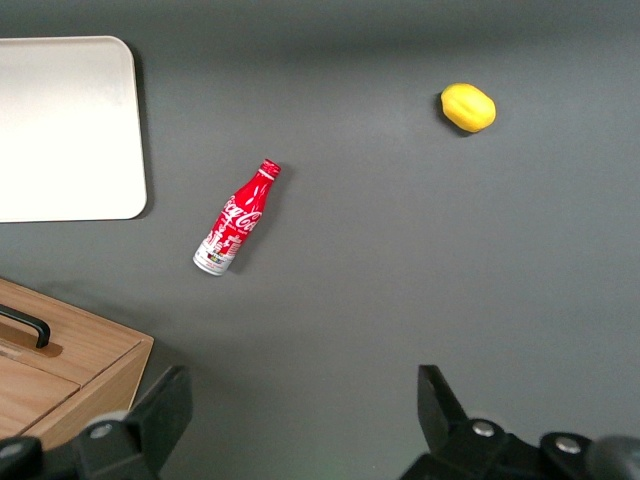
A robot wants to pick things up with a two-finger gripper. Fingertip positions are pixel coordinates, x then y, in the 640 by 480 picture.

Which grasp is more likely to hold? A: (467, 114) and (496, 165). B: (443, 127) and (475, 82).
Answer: B

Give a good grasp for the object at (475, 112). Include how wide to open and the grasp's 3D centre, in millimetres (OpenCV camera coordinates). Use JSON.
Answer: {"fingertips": [[457, 81], [478, 133]], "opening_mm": 82, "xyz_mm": [209, -194, 559]}

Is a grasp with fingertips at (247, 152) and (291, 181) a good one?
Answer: No

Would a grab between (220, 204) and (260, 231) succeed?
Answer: Yes

